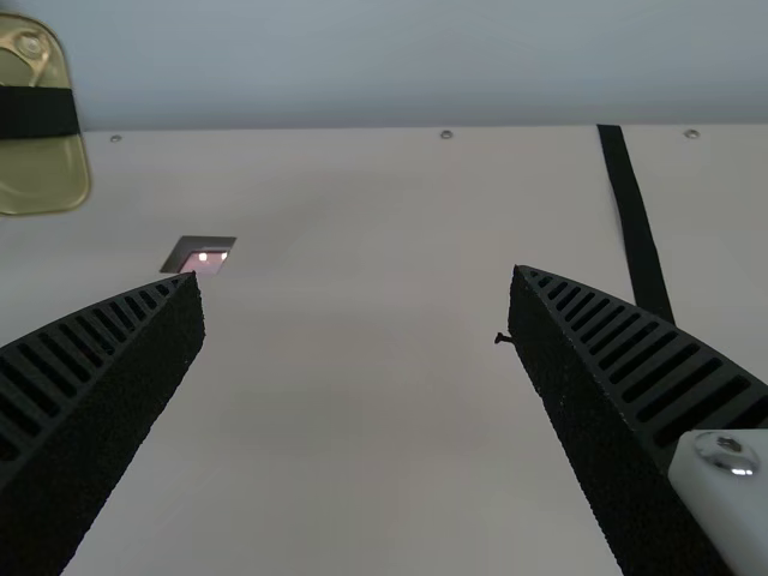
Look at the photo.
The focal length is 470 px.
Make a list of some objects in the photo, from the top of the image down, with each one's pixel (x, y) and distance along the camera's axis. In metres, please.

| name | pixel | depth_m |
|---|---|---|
| black strap | [25, 112] | 0.238 |
| black strap | [641, 252] | 0.398 |

